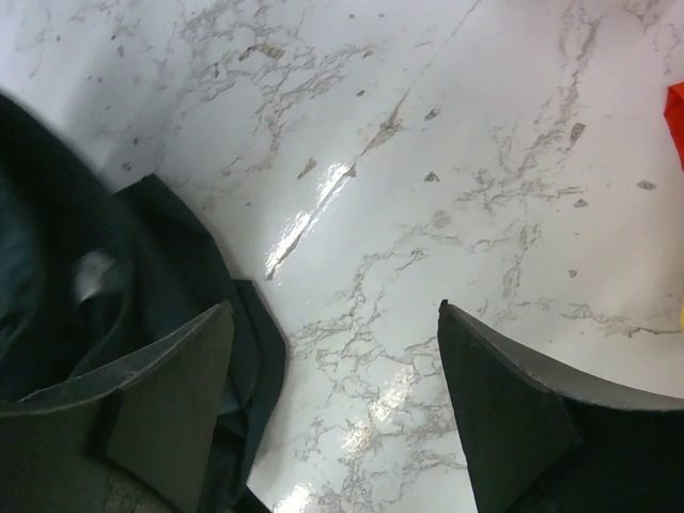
What's the distance from my viewpoint to the surface at 258,413 (metres)?
Somewhere near 0.333 metres.
Could you estimate how far the surface at 162,294 is from the camera (metres)?
Depth: 0.288 metres.
Quick one: depth of the surface at 366,261 (metres)?
About 0.324 metres from the camera.
i need the depth for the surface at 653,162
Use metres.
That's 0.270 metres.
Who's farther from the camera here, the surface at 67,169 or the surface at 107,138?
I'd go with the surface at 107,138.
What's the spatial distance between the surface at 374,71 and the surface at 258,413 (metres)?
My estimate is 0.282 metres.
In this picture, how far from the camera is the surface at 374,71 (metres)?
0.316 metres from the camera.
